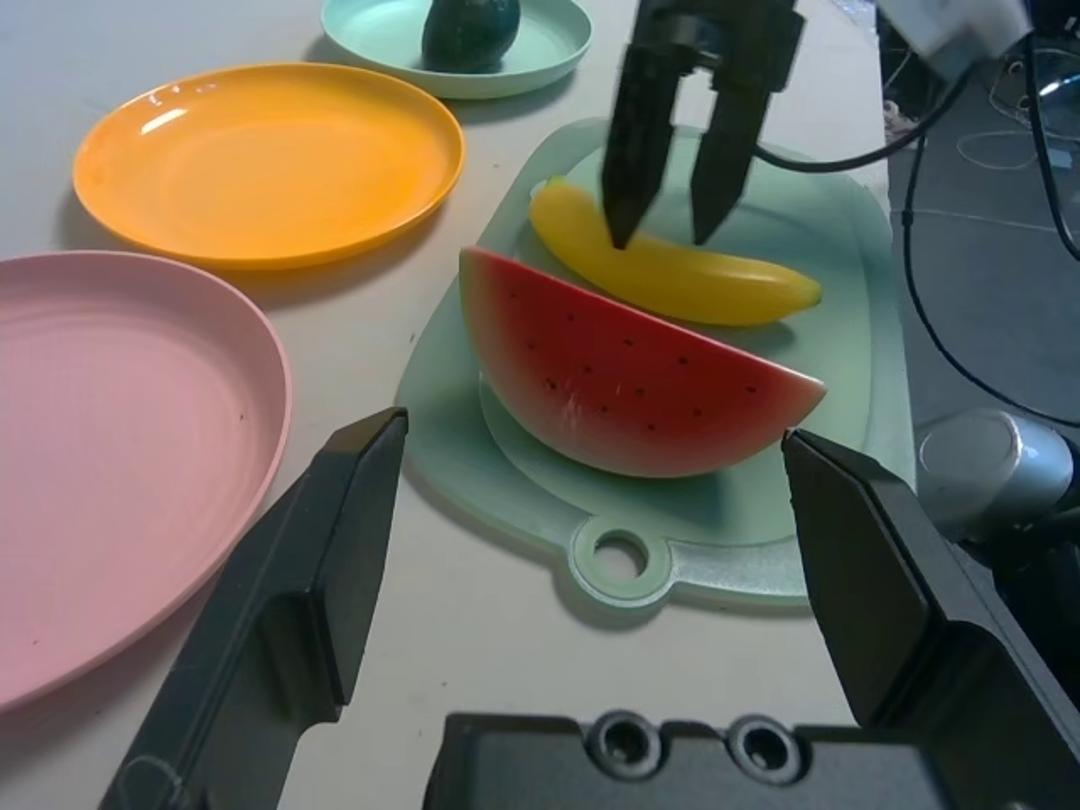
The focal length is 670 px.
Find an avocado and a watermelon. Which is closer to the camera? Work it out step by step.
Avocado: at (469, 29), depth: about 41.7 cm
Watermelon: at (623, 372), depth: about 20.8 cm
Depths: 20.8 < 41.7
Answer: watermelon
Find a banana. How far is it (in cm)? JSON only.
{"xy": [675, 270], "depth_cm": 27.5}
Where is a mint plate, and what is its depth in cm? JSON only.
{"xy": [550, 46], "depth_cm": 47.0}
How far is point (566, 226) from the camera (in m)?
0.294
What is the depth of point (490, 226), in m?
0.327
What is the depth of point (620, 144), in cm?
27.7
